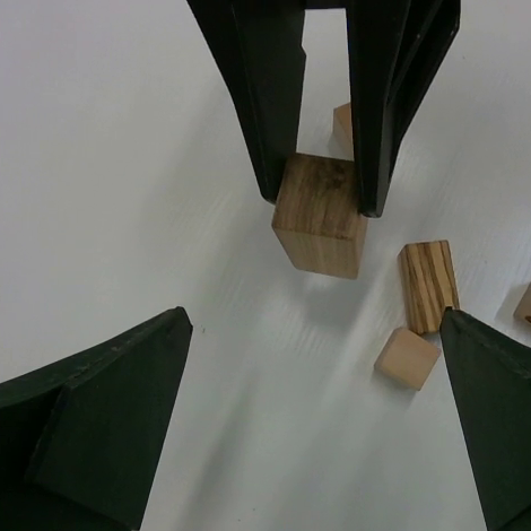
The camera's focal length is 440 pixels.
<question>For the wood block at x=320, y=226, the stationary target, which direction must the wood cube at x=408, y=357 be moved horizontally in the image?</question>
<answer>left</answer>
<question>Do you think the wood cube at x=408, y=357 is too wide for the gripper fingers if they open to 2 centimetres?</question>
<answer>yes</answer>
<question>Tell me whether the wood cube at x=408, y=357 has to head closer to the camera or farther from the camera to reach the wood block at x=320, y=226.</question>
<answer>closer</answer>
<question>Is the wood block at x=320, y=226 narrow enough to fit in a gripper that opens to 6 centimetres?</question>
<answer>yes</answer>
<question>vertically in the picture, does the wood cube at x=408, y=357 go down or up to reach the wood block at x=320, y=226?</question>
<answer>up</answer>
